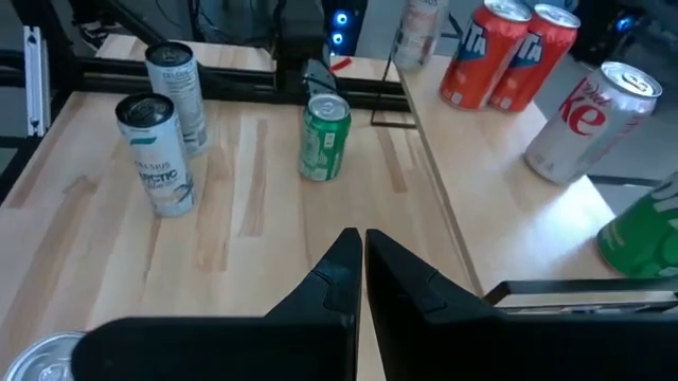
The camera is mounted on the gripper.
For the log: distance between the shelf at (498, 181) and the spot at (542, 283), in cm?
About 14.0 centimeters
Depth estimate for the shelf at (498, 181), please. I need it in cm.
About 37.6 centimeters
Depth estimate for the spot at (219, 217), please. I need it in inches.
About 18.1 inches
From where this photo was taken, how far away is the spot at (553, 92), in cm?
About 255.7 centimeters
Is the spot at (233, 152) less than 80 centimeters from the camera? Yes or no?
Yes
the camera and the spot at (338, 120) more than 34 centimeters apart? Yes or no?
Yes
